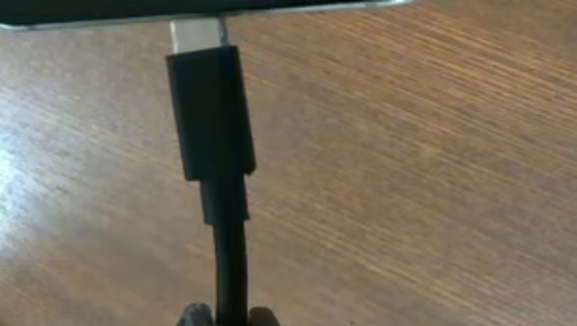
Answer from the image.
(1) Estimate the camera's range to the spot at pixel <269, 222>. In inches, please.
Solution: Around 11.4 inches
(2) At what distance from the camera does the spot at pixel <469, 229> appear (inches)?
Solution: Around 10.6 inches
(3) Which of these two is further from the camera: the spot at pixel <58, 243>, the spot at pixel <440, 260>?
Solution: The spot at pixel <58, 243>
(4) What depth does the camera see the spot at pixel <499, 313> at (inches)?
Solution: Around 10.6 inches
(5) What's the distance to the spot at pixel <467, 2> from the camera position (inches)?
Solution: Around 10.5 inches
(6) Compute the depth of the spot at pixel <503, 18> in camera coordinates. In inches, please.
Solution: Around 10.4 inches
